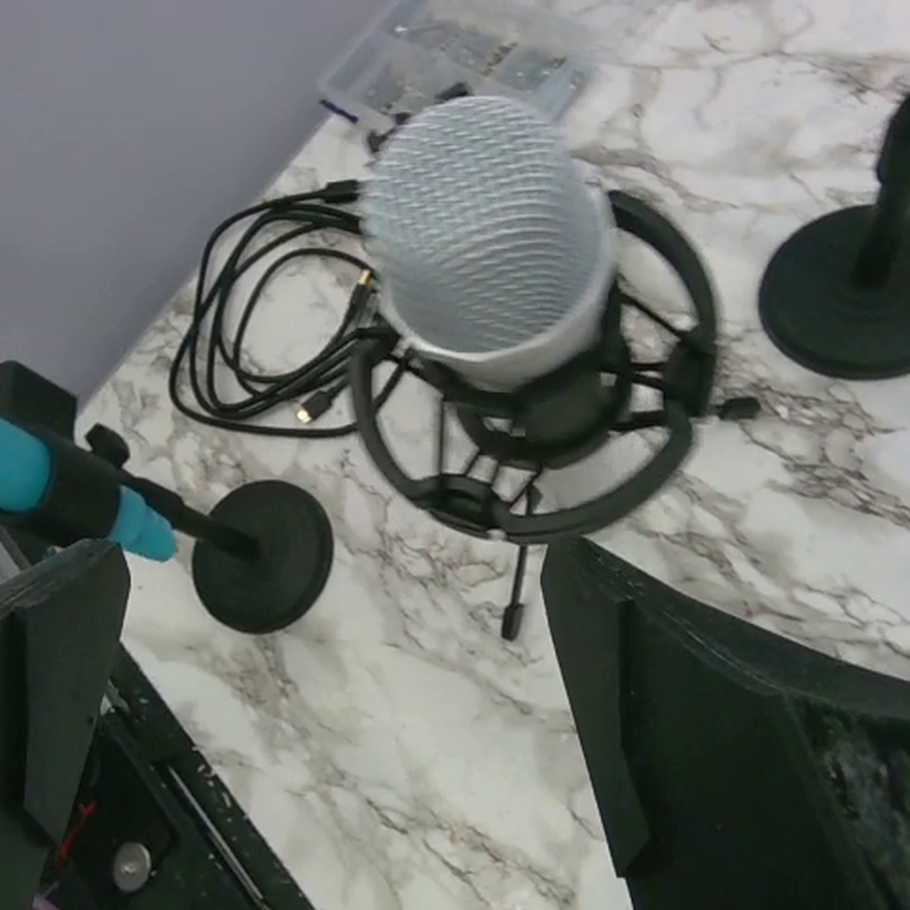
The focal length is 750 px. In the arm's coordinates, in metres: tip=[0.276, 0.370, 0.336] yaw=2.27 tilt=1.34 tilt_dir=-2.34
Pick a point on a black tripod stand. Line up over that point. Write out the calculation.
Black tripod stand: pixel (861, 292)
Spot straight below the gripper: (580, 717)
Gap right in the picture ≈ 0.188 m
Gap up in the picture ≈ 0.214 m
Picture right, in the arm's axes = (cos(yaw), sin(yaw)) = (cos(2.27), sin(2.27)) = (-0.644, 0.765)
Picture up, in the arm's axes = (-sin(yaw), cos(yaw)) = (-0.765, -0.644)
Move = gap right × picture right + gap up × picture up = 0.188 × (-0.644, 0.765) + 0.214 × (-0.765, -0.644) = (-0.285, 0.006) m
Target = tip + move = (0.276, 0.370) + (-0.285, 0.006) = (-0.009, 0.376) m
Distance to move = √((-0.285)² + 0.006²) = 0.285 m
Lined up before the move (within 0.02 m)? 0.285 ≥ 0.02, so no
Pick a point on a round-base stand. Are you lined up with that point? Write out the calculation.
Round-base stand: pixel (258, 596)
Spot straight below the gripper: (580, 717)
Gap right in the picture ≈ -0.203 m
Gap up in the picture ≈ 0.090 m
Picture right, in the arm's axes = (cos(yaw), sin(yaw)) = (cos(2.27), sin(2.27)) = (-0.644, 0.765)
Picture up, in the arm's axes = (-sin(yaw), cos(yaw)) = (-0.765, -0.644)
Move = gap right × picture right + gap up × picture up = -0.203 × (-0.644, 0.765) + 0.090 × (-0.765, -0.644) = (0.062, -0.213) m
Target = tip + move = (0.276, 0.370) + (0.062, -0.213) = (0.338, 0.157) m
Distance to move = √(0.062² + (-0.213)²) = 0.222 m
Lined up (within 0.02 m)? 0.222 ≥ 0.02, so no
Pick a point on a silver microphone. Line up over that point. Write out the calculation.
Silver microphone: pixel (491, 241)
Spot straight below the gripper: (580, 717)
Gap right in the picture ≈ 0.043 m (measured in the arm's xy plane; from this camera angle, the point appears left of the landing spot)
Gap up in the picture ≈ 0.045 m
Picture right, in the arm's axes = (cos(yaw), sin(yaw)) = (cos(2.27), sin(2.27)) = (-0.644, 0.765)
Picture up, in the arm's axes = (-sin(yaw), cos(yaw)) = (-0.765, -0.644)
Move = gap right × picture right + gap up × picture up = 0.043 × (-0.644, 0.765) + 0.045 × (-0.765, -0.644) = (-0.062, 0.004) m
Target = tip + move = (0.276, 0.370) + (-0.062, 0.004) = (0.214, 0.374) m
Distance to move = √((-0.062)² + 0.004²) = 0.062 m
Lined up before the move (within 0.02 m)? 0.062 ≥ 0.02, so no
